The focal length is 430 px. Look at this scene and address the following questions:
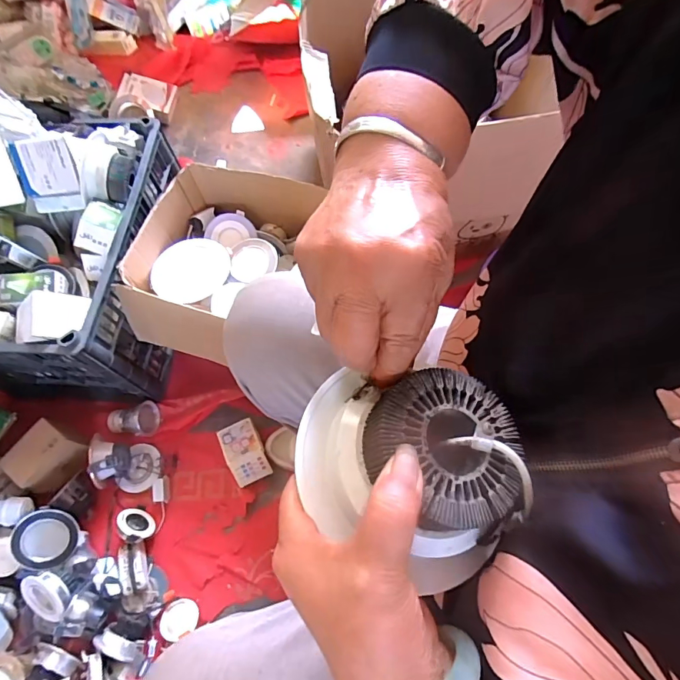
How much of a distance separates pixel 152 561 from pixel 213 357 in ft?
1.259

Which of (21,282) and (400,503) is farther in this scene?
(21,282)

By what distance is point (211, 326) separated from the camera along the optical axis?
26.21 inches

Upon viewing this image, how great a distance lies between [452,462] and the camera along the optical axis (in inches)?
8.89

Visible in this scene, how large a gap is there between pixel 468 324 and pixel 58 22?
1836 millimetres

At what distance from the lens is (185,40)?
1390mm

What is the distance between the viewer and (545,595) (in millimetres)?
189

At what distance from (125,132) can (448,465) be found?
0.889m

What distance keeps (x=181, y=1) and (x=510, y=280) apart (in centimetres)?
164.4

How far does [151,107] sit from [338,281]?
50.50 inches

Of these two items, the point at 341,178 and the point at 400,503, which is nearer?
the point at 400,503

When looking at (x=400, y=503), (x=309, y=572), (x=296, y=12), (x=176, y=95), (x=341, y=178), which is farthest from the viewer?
(x=176, y=95)

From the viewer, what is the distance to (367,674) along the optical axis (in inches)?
6.92

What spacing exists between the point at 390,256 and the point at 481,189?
0.637 metres

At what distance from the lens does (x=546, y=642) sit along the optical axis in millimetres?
183

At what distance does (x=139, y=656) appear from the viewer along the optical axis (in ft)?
2.181

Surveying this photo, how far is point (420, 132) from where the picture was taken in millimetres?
216

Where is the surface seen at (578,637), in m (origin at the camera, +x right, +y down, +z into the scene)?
(0.098, 0.122, 0.176)

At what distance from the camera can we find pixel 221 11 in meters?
1.414

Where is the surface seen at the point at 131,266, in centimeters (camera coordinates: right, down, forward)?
(-35.1, -12.4, 72.4)

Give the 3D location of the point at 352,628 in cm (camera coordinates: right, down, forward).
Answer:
(0.5, 11.7, 17.4)

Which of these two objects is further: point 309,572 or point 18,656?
point 18,656

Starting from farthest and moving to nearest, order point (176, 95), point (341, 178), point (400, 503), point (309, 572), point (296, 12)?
point (176, 95), point (296, 12), point (341, 178), point (309, 572), point (400, 503)
